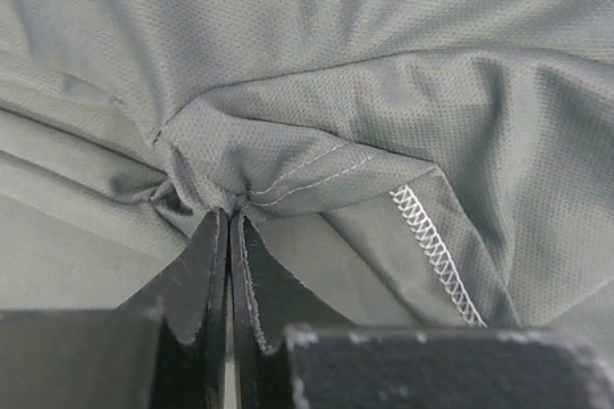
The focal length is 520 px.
Query: If you had to nudge the stitched hem at x=410, y=207 out of the gripper's reach, which direction, left or right, in the camera frame would you nudge it?
Result: right
Query: If the camera pans left, does the stitched hem at x=410, y=207 leave the frame earlier or later than whatever is at the centre right now?
Result: earlier
Query: Assuming x increases rightward, does the cloth at x=81, y=43 have a larger x-coordinate than the image's centre pixel?
Result: no
